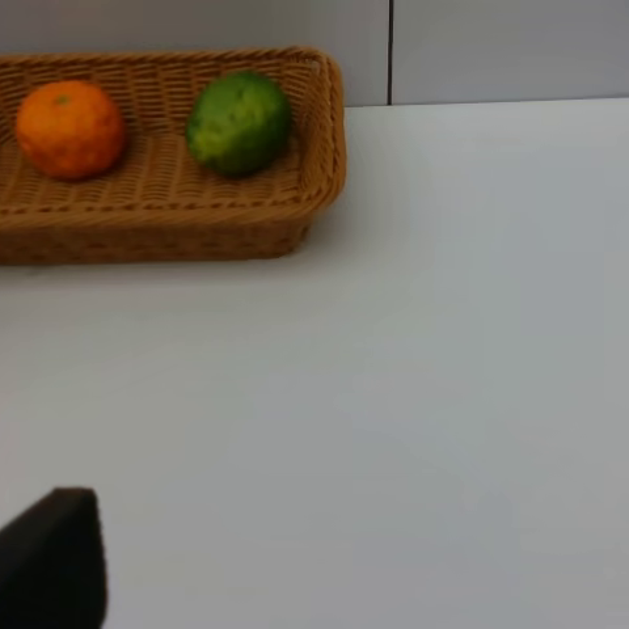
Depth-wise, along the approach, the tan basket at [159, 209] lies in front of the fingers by 38 cm.
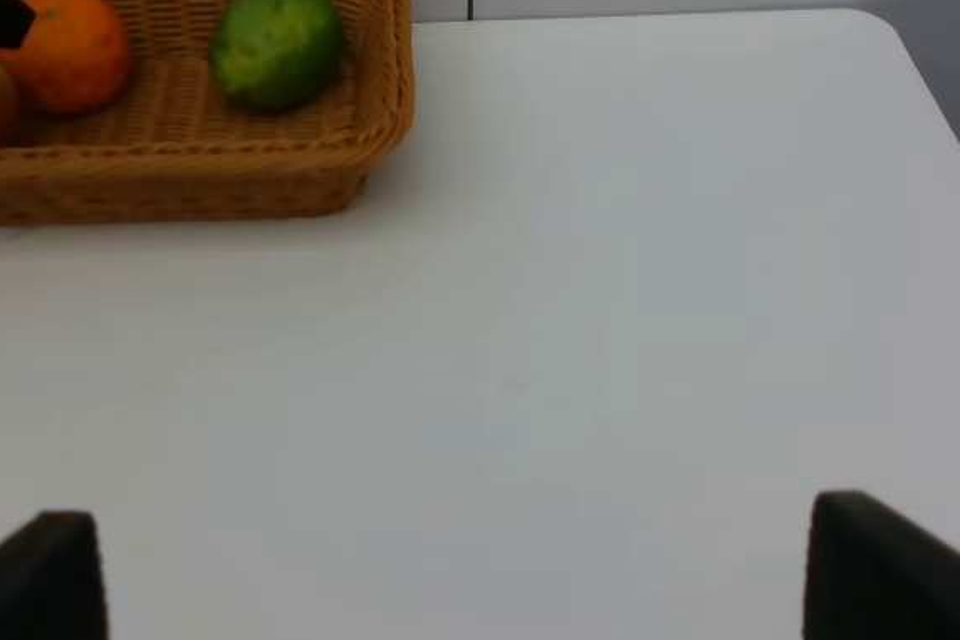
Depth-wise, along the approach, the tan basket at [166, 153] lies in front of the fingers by 38 cm.
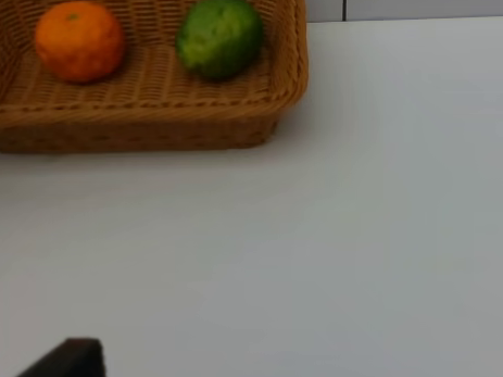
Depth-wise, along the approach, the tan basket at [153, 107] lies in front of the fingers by 38 cm.
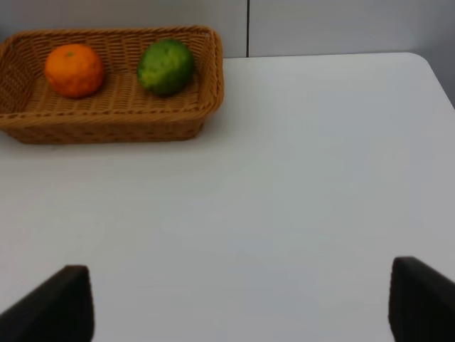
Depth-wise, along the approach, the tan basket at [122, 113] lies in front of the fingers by 38 cm.
